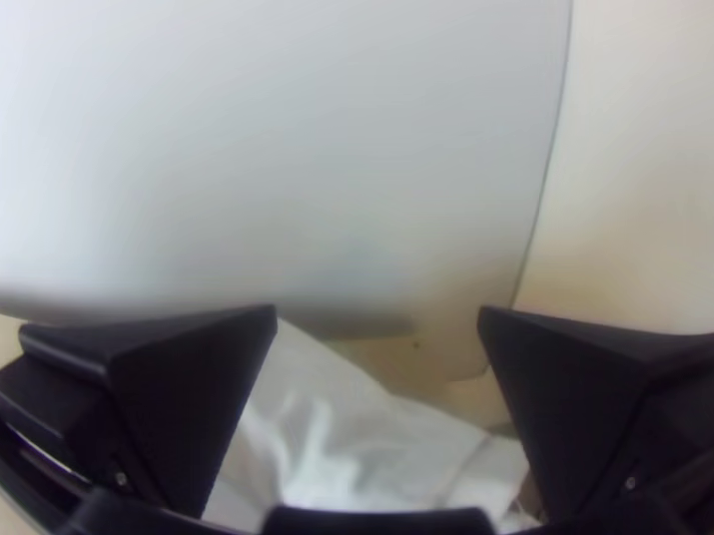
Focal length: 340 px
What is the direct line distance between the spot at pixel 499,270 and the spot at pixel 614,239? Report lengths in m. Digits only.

0.258

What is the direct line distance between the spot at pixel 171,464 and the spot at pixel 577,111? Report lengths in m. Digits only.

0.670

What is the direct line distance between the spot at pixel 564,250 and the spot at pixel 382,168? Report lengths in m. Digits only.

0.377

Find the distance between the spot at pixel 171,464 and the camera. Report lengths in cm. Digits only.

5.5

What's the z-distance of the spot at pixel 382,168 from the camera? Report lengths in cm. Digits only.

51.5

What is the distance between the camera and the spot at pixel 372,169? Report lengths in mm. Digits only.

514

